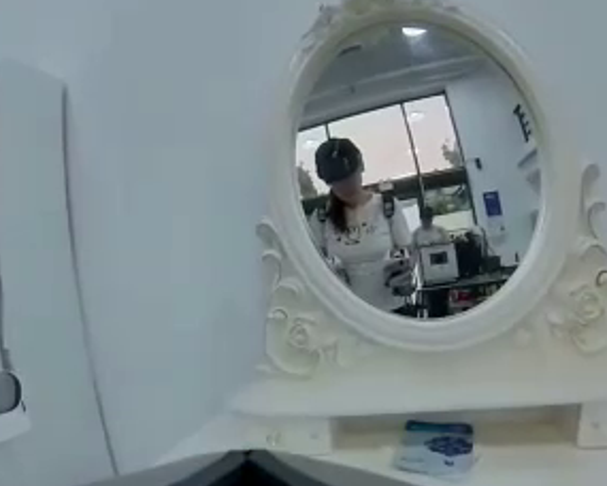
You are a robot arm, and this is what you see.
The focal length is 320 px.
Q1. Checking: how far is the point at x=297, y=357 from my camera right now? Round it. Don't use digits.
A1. Fifty-nine centimetres.

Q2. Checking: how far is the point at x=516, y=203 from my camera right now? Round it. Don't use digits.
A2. Fifty-four centimetres.

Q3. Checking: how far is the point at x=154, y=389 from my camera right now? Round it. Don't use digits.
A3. Seventy-six centimetres.

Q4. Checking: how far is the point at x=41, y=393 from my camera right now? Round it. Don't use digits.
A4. Sixty-six centimetres.

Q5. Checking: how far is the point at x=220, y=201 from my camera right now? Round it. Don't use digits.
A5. Seventy-one centimetres.

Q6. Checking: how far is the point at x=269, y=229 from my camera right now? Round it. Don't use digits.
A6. Sixty-two centimetres.

